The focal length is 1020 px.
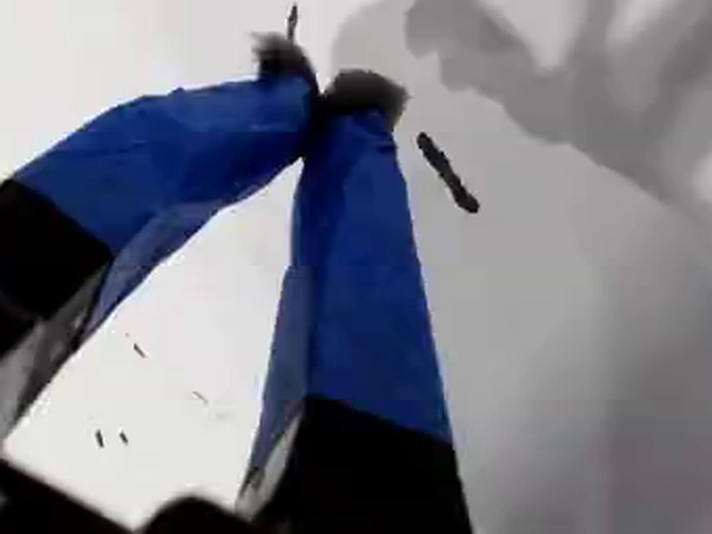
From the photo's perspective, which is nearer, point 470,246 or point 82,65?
point 470,246

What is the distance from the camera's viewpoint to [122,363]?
294 mm

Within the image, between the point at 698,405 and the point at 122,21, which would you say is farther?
the point at 122,21

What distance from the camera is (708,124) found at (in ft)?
0.566

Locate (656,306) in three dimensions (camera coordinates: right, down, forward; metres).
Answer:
(0.053, 0.007, 0.184)

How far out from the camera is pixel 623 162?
18.4 cm

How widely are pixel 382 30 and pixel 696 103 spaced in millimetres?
69

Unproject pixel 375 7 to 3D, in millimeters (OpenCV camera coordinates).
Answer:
(4, -55, 214)

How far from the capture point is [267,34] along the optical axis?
0.237 metres

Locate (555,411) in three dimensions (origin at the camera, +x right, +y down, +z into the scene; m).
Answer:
(0.038, 0.028, 0.202)

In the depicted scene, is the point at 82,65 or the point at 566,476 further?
the point at 82,65

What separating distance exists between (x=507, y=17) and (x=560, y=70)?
0.015 meters

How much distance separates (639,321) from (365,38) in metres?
0.082

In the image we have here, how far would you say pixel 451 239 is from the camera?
0.211 m

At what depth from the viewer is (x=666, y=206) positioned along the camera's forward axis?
180 millimetres

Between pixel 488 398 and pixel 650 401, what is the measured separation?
34 mm

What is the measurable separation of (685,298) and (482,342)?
4.4 cm

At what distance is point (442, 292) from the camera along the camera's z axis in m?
0.213

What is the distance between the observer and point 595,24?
18.1 centimetres

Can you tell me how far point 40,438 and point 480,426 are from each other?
0.566 feet

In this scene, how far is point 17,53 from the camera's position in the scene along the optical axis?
297mm
